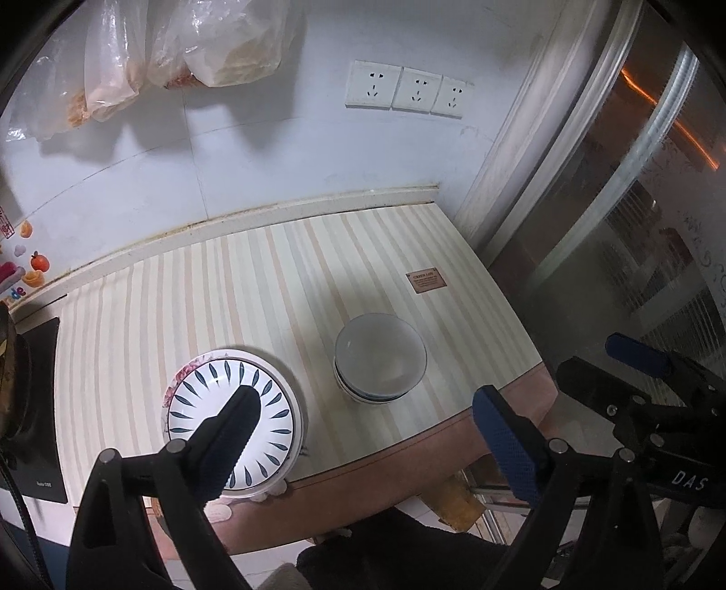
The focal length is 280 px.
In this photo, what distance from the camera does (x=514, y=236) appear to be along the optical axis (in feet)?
2.017

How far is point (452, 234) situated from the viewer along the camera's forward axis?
60.1 cm

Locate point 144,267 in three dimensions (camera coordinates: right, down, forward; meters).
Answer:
(-0.456, -0.087, 0.444)

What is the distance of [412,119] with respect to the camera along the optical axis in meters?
0.426

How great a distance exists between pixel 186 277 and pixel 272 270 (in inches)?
6.76

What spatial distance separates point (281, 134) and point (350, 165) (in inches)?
5.94

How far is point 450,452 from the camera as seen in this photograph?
14.32 inches

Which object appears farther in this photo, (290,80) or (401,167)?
(401,167)

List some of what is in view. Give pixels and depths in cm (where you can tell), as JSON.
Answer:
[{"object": "striped table", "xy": [254, 290], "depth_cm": 45.7}, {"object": "glass door", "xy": [635, 204]}, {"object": "black cooktop", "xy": [33, 408]}]

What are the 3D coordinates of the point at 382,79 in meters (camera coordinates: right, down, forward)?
(0.029, -0.372, 0.341)

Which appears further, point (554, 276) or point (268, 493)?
point (554, 276)

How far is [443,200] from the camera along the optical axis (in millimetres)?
644

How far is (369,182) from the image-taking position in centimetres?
53.7

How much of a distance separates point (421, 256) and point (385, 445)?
0.364 meters

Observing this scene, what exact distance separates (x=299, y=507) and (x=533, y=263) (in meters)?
0.674

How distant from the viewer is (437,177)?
0.572 m

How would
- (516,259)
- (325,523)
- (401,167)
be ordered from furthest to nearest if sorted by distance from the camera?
1. (516,259)
2. (401,167)
3. (325,523)

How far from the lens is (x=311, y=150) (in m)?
0.432
